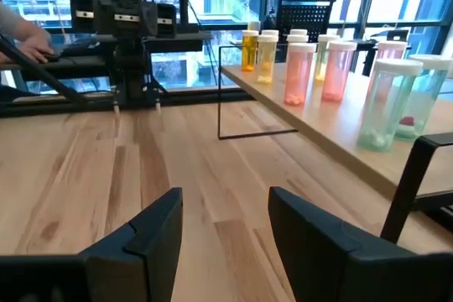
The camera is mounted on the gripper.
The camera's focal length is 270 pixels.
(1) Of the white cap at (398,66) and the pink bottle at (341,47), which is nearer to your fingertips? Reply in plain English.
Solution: Nearer: the white cap
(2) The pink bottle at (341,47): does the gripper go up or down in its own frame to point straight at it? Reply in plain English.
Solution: The gripper should go up.
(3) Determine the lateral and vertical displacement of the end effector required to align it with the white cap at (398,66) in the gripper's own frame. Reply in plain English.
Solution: The gripper should go 11.2 cm to the right and 4.6 cm up.
